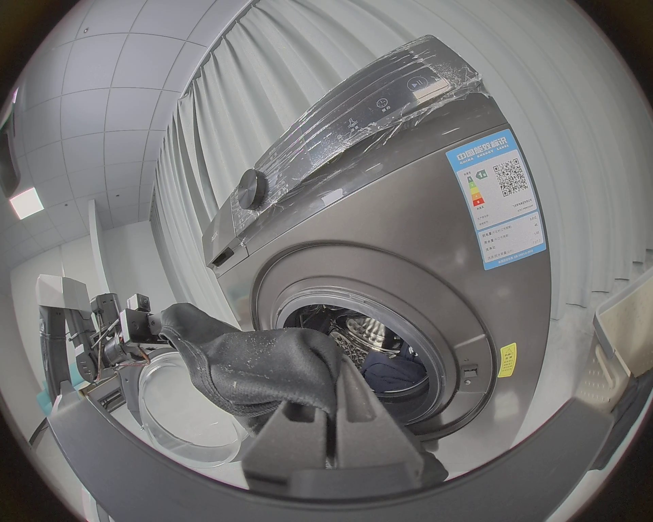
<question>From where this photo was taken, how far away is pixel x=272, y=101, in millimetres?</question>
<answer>803</answer>
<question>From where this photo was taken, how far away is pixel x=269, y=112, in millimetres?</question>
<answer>824</answer>
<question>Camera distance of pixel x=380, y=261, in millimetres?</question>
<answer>187</answer>
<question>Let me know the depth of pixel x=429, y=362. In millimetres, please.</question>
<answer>186</answer>
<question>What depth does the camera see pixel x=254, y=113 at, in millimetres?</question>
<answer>824</answer>
